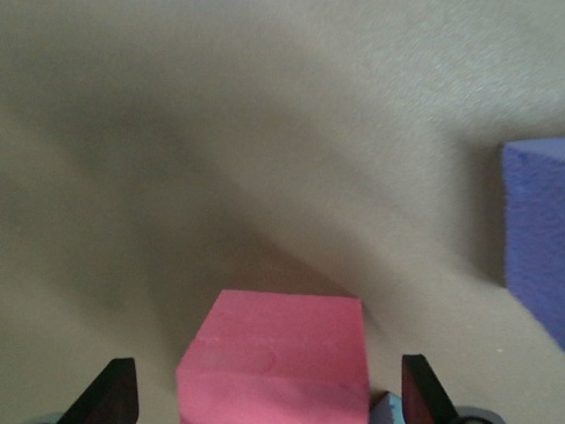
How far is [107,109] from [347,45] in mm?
98

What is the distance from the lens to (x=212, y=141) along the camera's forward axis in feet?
0.587

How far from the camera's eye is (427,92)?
6.45 inches

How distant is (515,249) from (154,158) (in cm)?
14.5

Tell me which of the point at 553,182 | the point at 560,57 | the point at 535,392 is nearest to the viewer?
the point at 553,182

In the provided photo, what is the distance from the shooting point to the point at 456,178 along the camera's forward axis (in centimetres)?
17.0

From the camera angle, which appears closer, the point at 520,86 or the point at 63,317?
the point at 520,86

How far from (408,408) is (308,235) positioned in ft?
0.242

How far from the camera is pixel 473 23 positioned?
156mm

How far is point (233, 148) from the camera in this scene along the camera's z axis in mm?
179

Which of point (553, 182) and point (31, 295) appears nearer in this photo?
point (553, 182)

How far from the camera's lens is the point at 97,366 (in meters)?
0.214

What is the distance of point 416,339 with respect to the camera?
0.622 feet

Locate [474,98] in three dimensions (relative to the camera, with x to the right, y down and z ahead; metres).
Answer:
(0.071, -0.042, 0.162)

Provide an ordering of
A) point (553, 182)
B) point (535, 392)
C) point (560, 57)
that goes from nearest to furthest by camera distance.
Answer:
point (553, 182) < point (560, 57) < point (535, 392)

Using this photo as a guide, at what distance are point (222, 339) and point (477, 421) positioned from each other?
82 mm

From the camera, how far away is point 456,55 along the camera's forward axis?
159 mm

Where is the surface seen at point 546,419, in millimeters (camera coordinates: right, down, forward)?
(115, 90, 192)

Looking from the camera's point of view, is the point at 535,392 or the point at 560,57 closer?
the point at 560,57

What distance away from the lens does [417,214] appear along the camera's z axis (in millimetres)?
176

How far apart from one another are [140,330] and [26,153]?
0.296 ft

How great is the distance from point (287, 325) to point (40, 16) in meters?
0.152

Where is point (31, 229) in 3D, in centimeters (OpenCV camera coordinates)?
(-10.9, 0.7, 20.0)
